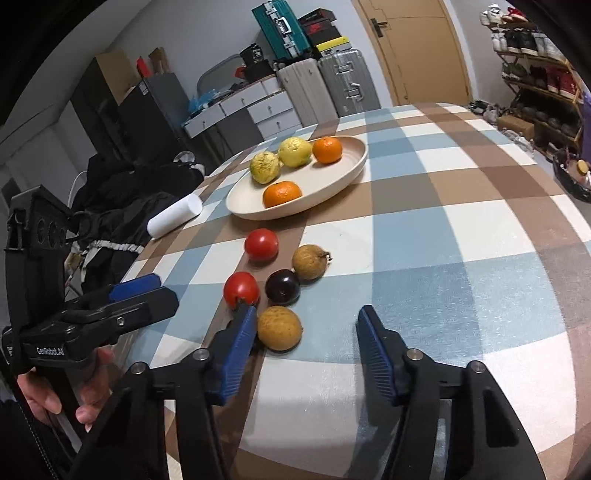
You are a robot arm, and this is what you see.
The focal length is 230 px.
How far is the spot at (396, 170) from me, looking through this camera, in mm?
246
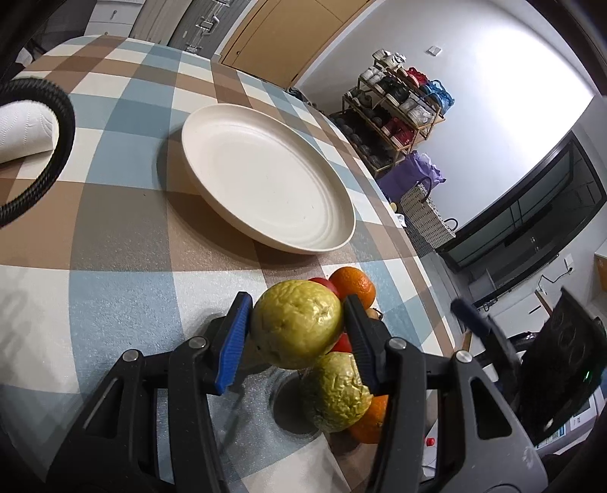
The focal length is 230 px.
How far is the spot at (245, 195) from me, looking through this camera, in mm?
207
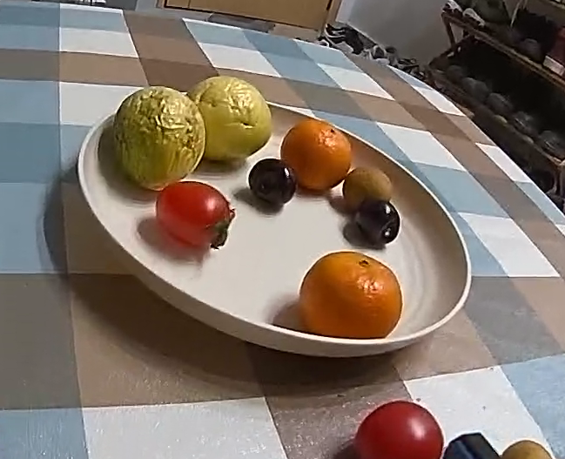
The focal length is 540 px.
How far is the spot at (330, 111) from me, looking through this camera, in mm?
503
